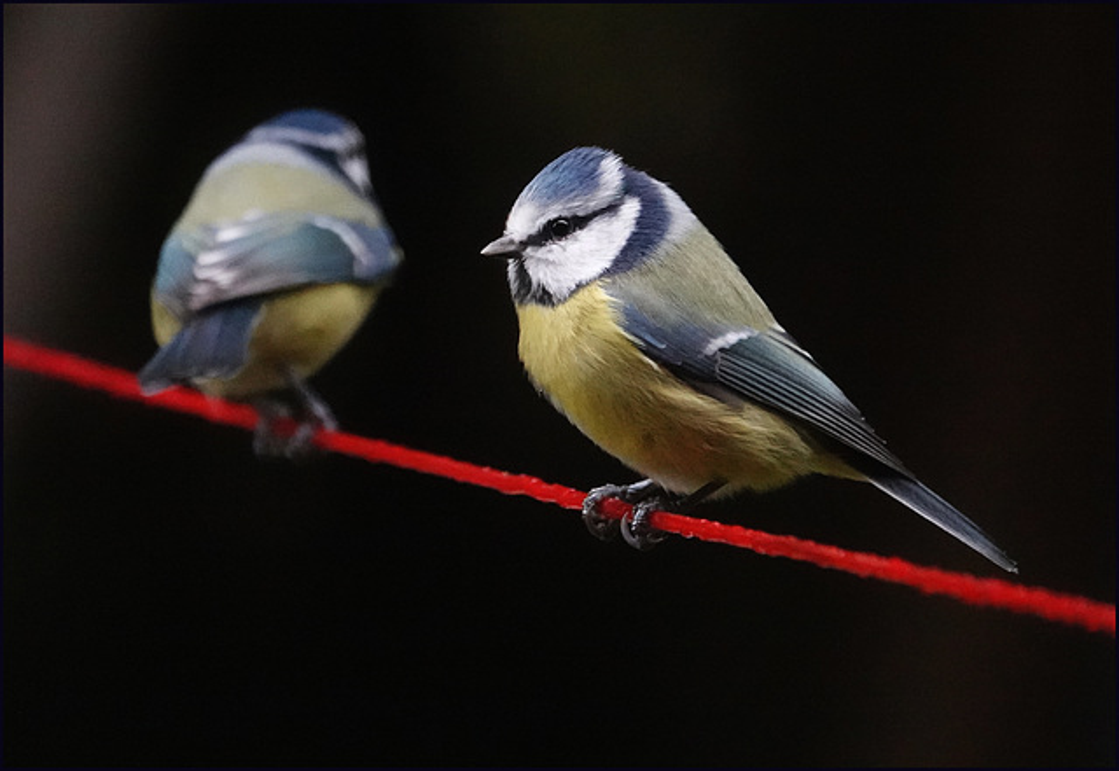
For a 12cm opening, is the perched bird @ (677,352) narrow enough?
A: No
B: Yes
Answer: B
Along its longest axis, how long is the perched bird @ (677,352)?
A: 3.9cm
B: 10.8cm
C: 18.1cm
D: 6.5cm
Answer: B
